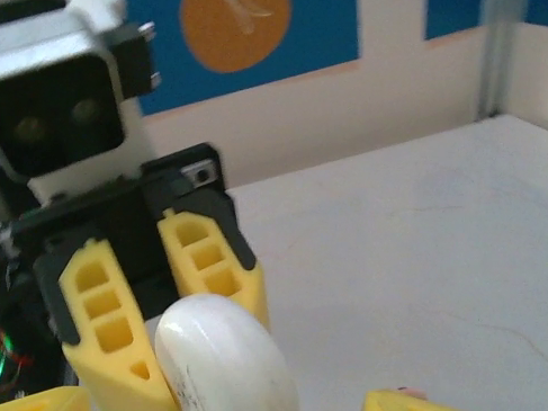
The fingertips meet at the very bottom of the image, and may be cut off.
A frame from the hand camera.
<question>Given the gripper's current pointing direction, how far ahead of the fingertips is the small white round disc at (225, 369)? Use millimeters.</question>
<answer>11 millimeters.</answer>
